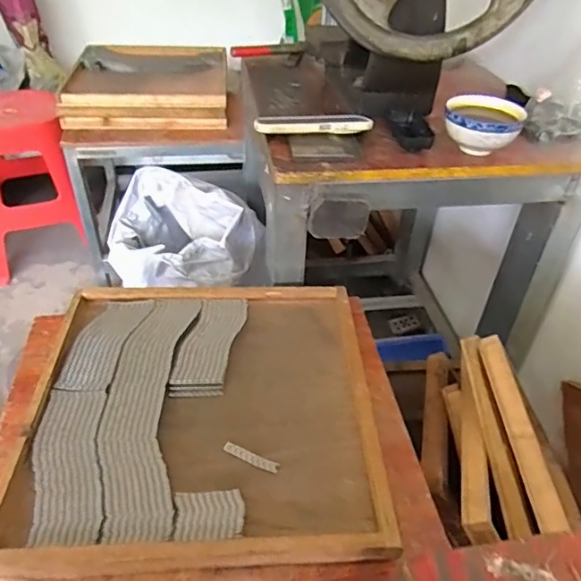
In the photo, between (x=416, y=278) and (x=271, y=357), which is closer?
(x=271, y=357)

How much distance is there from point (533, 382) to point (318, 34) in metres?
0.77

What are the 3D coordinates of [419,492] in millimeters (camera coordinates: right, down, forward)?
(147, 229, 590)

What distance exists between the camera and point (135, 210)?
1.24 meters

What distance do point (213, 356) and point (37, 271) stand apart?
1276 millimetres

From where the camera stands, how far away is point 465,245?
1.26 m

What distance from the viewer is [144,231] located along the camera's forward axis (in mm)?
1228

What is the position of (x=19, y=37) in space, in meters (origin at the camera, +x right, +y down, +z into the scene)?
(-0.936, -0.871, 1.858)

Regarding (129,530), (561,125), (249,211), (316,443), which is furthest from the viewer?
(249,211)

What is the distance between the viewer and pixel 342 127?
769 mm

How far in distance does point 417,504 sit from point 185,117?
1070 mm

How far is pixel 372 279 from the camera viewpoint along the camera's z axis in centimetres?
159.2

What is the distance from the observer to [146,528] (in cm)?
51.4

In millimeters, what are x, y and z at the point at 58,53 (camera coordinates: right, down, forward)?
(-886, -906, 2053)

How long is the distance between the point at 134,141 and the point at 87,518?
1028 mm

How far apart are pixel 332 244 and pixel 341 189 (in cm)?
75.9

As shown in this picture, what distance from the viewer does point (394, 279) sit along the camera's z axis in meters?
1.57

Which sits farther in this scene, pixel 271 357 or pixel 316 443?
pixel 271 357

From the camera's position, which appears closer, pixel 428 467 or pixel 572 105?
pixel 428 467

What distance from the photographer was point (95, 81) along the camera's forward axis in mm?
1388

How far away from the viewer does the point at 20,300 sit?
1571mm

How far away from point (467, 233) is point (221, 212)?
58.2 centimetres

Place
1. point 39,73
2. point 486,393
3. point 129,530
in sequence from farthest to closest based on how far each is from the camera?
point 39,73 → point 486,393 → point 129,530
